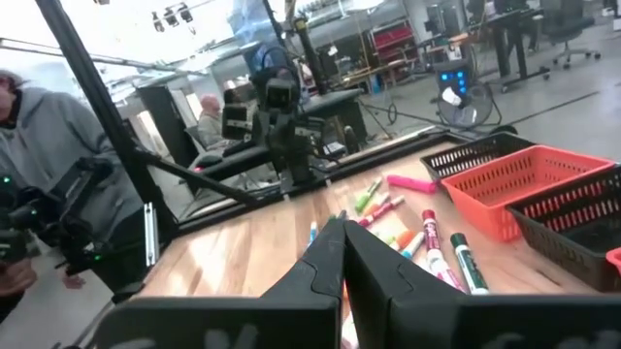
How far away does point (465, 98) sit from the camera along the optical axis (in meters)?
3.275

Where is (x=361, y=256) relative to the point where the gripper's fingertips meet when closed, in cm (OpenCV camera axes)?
(0.2, 0.1, -3.1)

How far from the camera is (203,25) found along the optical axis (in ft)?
12.028

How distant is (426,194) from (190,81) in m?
3.869

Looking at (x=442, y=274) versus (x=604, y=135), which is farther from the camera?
(x=604, y=135)

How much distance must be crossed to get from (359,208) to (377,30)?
432.7cm

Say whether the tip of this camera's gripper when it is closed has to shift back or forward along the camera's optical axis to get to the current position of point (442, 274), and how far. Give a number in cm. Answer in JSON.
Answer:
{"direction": "forward", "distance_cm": 22.1}

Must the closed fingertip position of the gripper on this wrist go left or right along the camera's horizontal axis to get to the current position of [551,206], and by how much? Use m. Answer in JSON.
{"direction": "right", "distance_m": 0.245}

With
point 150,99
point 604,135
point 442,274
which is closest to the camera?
point 442,274

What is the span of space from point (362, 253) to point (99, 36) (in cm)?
441.8

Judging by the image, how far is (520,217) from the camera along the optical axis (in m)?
0.316

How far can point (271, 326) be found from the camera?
0.119 ft

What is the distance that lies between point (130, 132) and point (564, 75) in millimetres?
4957

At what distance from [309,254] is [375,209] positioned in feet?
1.596

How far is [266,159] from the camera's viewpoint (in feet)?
3.876

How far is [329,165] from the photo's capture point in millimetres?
833

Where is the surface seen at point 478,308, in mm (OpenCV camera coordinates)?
(19, 15, 35)

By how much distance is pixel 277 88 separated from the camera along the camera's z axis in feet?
1.879

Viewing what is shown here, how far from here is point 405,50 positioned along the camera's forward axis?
14.251 feet

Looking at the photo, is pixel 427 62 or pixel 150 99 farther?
pixel 427 62

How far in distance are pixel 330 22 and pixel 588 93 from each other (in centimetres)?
307.4

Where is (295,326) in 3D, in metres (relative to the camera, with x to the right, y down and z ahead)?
(-0.002, 0.017, 0.036)

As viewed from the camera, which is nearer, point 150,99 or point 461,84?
point 150,99

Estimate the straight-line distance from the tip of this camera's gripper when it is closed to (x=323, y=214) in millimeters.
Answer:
512

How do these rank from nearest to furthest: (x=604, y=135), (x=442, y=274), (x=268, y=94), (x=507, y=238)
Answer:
(x=442, y=274) → (x=507, y=238) → (x=268, y=94) → (x=604, y=135)

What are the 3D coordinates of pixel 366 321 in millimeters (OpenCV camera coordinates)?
(13, 35, 76)

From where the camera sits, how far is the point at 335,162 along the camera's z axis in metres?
0.835
